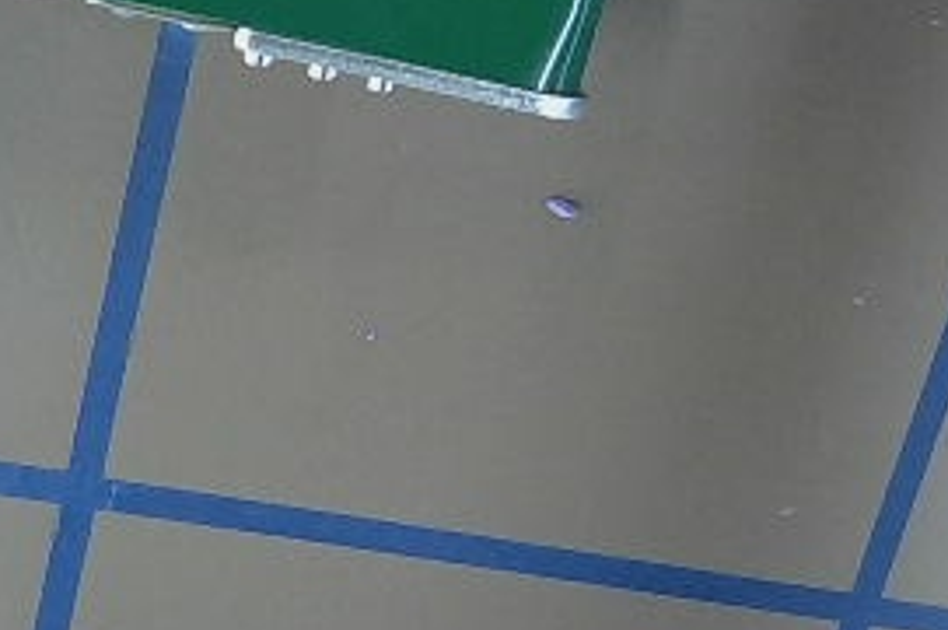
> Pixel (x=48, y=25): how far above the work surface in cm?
about 0.0 cm
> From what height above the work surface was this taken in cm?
about 41.4 cm
